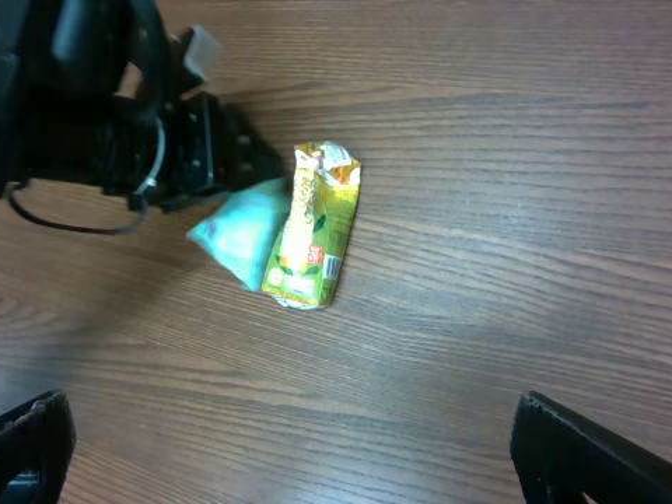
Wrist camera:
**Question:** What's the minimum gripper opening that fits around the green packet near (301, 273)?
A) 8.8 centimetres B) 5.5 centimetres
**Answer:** B)

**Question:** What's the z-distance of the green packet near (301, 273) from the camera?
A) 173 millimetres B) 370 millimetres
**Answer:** B)

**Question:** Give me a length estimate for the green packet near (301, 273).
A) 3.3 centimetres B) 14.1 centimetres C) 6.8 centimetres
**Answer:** B)

